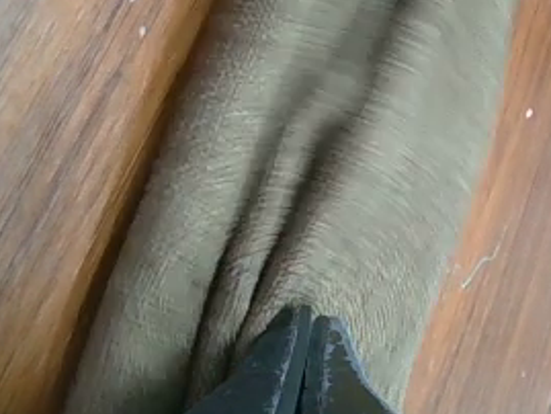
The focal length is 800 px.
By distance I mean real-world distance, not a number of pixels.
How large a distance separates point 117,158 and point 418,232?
66 mm

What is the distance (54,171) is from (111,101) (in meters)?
0.013

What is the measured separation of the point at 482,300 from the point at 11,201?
187 millimetres

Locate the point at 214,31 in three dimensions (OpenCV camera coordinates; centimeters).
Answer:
(-0.9, -2.7, 12.6)

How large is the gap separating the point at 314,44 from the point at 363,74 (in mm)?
12

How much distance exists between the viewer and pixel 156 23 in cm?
11.9

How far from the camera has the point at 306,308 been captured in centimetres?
13.6

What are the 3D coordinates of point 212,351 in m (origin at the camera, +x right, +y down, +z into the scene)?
(-0.010, 0.022, 0.125)

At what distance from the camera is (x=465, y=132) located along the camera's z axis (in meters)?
0.167

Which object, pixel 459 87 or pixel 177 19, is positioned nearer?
pixel 177 19

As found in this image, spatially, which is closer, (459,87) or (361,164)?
(361,164)

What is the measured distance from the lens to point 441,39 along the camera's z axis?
5.92 inches

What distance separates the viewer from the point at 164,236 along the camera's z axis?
119 mm

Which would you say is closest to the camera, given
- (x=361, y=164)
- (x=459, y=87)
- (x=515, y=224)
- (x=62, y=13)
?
(x=62, y=13)

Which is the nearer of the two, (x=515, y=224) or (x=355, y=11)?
(x=355, y=11)

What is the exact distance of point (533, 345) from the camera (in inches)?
12.61

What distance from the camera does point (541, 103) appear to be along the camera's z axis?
0.277 metres

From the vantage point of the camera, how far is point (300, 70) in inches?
5.30

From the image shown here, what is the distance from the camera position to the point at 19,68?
0.334 ft

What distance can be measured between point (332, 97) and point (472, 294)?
13.1 cm

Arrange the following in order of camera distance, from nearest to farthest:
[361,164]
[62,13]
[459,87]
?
1. [62,13]
2. [361,164]
3. [459,87]

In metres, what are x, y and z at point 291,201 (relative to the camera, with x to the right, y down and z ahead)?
(0.003, -0.001, 0.135)
